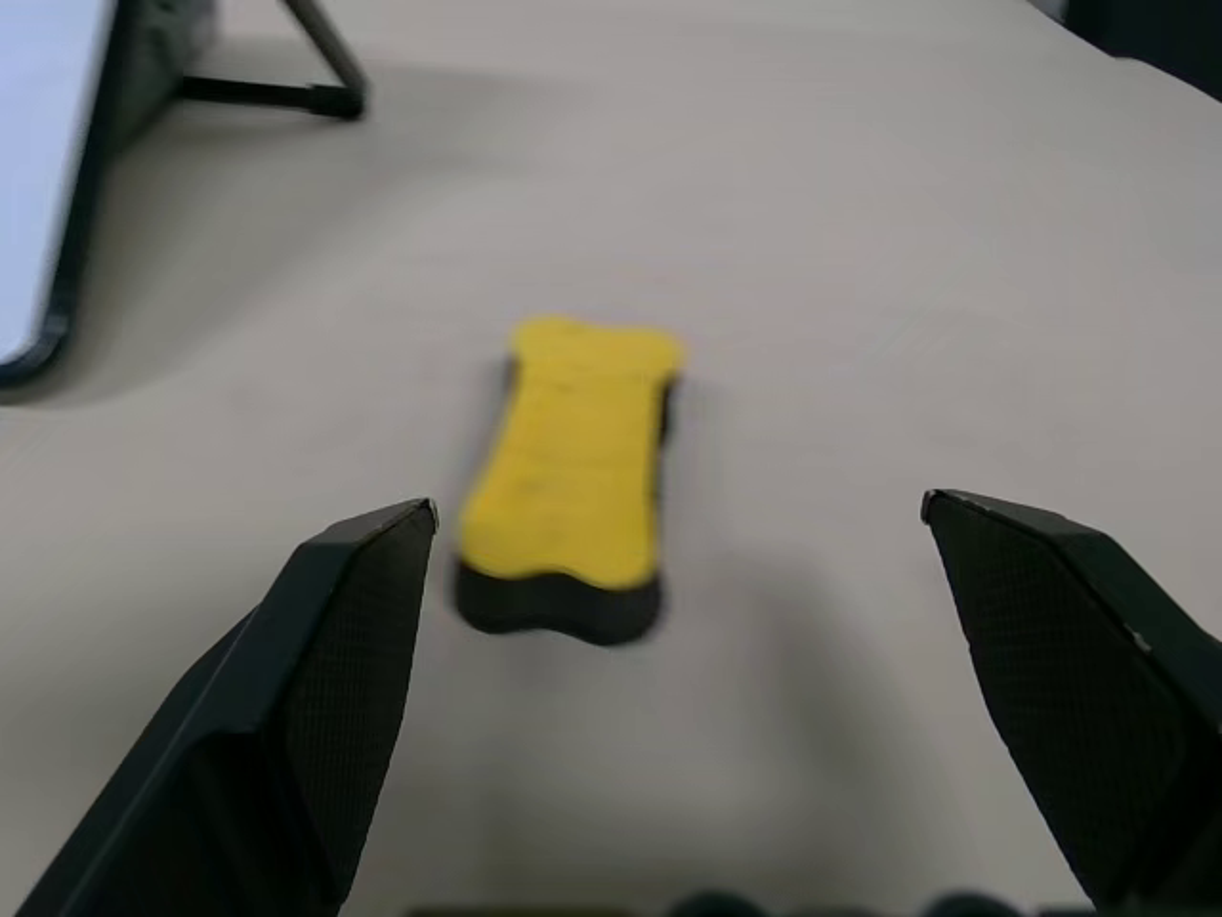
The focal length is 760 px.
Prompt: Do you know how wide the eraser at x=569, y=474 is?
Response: 3.1 centimetres

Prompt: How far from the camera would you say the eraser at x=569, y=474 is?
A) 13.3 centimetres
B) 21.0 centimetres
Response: A) 13.3 centimetres

